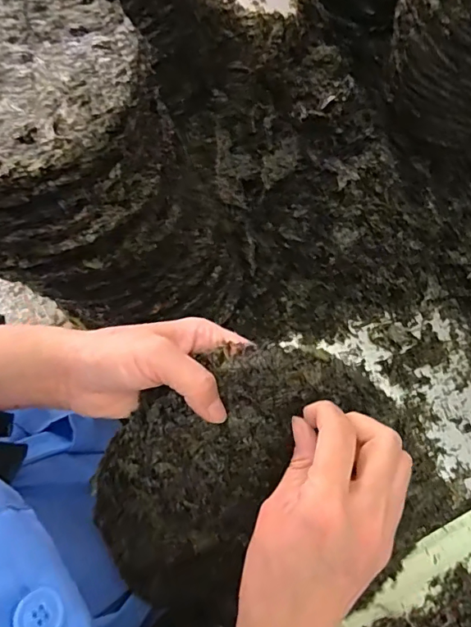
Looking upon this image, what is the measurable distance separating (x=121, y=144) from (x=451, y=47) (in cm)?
32.9

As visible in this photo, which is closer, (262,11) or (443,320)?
(443,320)

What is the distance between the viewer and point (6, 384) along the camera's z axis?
0.293 m

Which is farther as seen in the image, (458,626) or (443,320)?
(443,320)

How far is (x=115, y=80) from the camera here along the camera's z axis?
0.359 m

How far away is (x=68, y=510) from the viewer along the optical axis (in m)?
0.327

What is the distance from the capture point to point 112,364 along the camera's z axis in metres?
0.265

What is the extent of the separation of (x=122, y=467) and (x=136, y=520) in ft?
0.116

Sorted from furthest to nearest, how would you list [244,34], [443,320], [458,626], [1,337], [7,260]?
[244,34] > [443,320] > [458,626] > [7,260] > [1,337]

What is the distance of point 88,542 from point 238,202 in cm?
44.3

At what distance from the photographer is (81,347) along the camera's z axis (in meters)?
0.277

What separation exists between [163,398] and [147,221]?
19.4 cm

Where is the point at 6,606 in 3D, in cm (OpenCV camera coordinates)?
(-8.5, 11.2, 19.2)

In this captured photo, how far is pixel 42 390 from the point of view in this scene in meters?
0.292

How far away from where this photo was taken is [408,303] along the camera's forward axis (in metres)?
0.586

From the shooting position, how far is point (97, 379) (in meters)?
0.274

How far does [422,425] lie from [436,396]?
0.138 feet

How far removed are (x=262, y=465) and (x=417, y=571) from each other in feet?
1.063

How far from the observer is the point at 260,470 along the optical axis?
29.0 cm

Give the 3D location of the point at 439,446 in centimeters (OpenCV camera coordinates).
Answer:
(24.9, 16.1, 53.4)

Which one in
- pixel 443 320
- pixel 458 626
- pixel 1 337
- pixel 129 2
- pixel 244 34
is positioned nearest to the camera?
pixel 1 337

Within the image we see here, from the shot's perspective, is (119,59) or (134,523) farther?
(119,59)

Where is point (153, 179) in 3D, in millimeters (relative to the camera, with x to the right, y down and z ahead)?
(-63, -109, 395)
